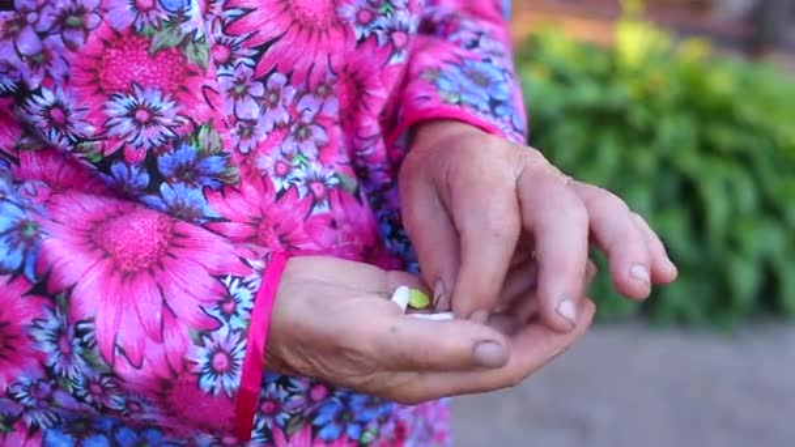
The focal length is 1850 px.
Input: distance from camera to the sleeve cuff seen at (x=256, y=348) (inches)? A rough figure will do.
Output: Looks like 33 in.
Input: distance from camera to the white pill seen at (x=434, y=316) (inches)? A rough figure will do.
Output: Looks like 34 in.
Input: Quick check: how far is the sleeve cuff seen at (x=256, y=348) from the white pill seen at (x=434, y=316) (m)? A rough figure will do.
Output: 0.09 m
